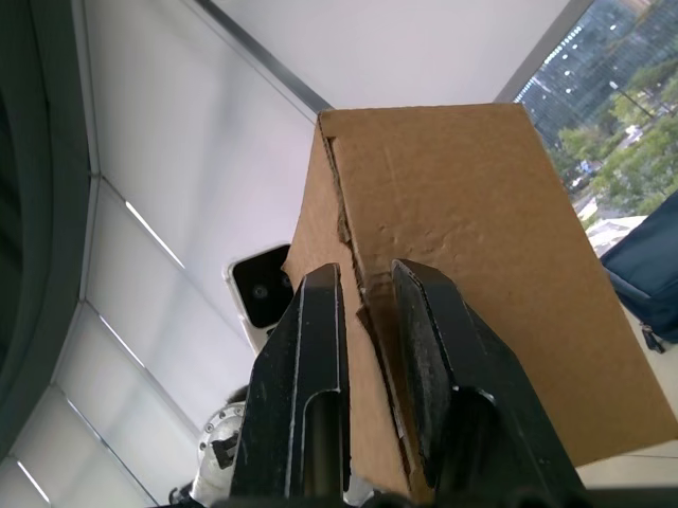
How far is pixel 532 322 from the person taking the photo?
0.345 feet

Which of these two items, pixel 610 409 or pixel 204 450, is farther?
pixel 204 450

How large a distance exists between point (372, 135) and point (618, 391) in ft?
0.301

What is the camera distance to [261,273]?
0.748 ft

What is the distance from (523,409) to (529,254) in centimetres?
6.2

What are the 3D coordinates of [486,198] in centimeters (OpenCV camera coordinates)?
(4.1, -1.5, 11.7)

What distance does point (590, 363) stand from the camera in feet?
0.340

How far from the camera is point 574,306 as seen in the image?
10.9 centimetres

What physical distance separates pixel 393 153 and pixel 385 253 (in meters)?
0.031

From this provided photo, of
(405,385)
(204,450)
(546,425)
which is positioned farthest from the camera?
(204,450)

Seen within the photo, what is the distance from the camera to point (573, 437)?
3.63 inches

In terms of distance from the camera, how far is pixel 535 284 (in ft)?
0.359

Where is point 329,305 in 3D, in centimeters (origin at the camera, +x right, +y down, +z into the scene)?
(-0.2, 1.0, 7.6)

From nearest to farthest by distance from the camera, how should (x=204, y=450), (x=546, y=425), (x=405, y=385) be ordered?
(x=546, y=425) < (x=405, y=385) < (x=204, y=450)

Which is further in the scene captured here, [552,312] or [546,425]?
[552,312]

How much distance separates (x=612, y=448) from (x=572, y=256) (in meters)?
0.049

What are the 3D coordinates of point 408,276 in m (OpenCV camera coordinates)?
(0.014, 0.005, 0.085)

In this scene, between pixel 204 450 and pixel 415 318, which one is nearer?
pixel 415 318

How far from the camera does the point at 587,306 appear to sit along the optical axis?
11.0 cm

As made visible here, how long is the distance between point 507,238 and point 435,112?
0.045 m

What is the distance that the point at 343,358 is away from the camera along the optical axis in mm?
67

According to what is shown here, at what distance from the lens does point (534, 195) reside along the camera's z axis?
0.395 ft

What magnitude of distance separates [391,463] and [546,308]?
0.055 meters
